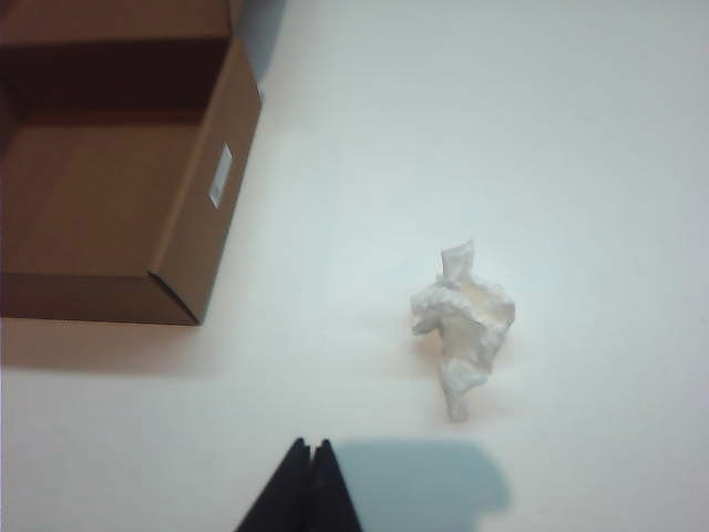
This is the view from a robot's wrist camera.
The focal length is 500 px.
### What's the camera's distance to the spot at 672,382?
0.256 meters

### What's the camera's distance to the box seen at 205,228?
0.293 meters

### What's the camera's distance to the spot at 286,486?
0.083 meters

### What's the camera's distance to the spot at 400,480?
0.244 meters

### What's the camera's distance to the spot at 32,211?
0.353 meters

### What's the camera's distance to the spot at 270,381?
0.275 meters

